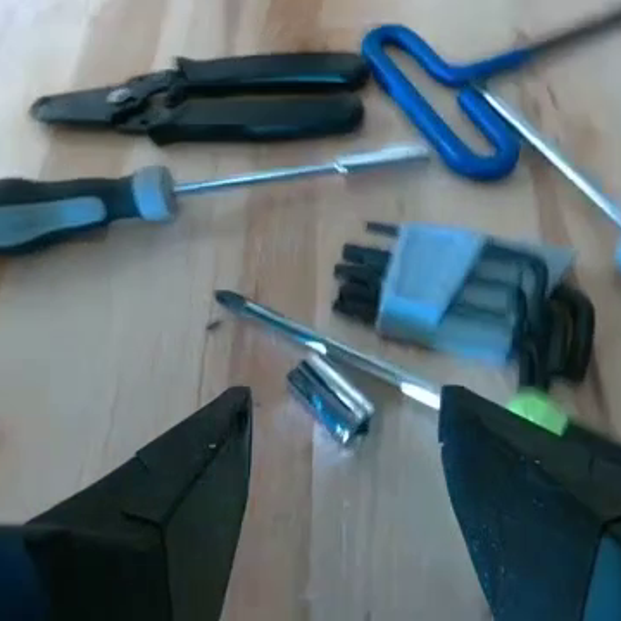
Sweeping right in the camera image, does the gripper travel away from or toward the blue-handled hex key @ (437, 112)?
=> Toward.
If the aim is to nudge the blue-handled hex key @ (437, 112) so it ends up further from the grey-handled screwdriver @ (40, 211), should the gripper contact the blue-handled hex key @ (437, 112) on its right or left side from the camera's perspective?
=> Left.
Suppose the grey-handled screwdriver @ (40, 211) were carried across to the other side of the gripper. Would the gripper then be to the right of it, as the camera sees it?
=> No.
